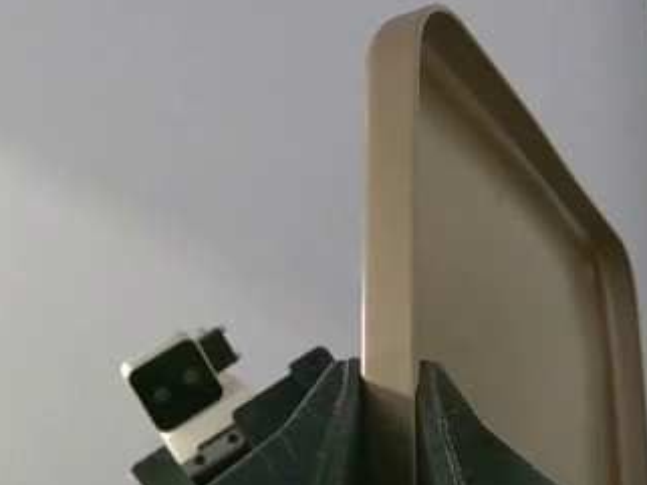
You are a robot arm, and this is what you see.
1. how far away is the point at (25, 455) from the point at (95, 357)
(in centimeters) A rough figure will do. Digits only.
13
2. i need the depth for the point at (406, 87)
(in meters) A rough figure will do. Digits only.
0.15
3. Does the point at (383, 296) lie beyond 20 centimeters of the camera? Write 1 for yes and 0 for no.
0
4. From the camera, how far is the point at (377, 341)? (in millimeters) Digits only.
131
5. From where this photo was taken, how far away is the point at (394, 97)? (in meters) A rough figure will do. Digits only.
0.15
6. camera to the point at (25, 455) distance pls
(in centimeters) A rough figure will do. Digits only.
87
